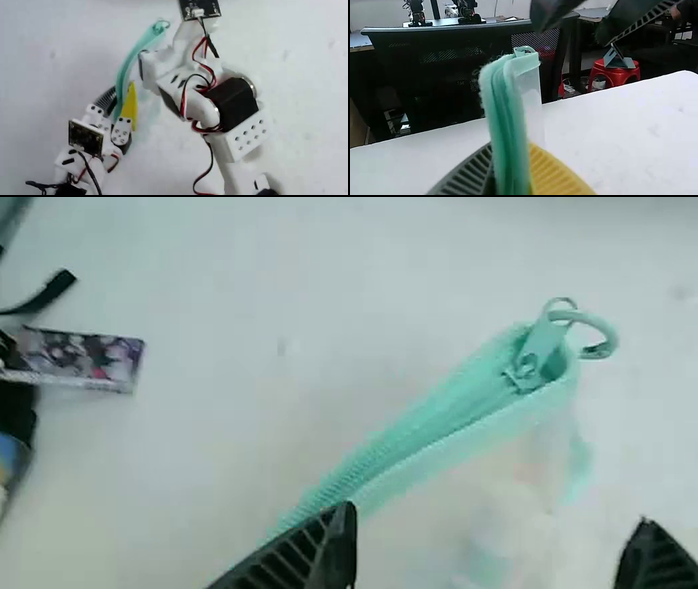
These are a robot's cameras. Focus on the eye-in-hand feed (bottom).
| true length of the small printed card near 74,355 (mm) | 95 |
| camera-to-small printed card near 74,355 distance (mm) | 499 |
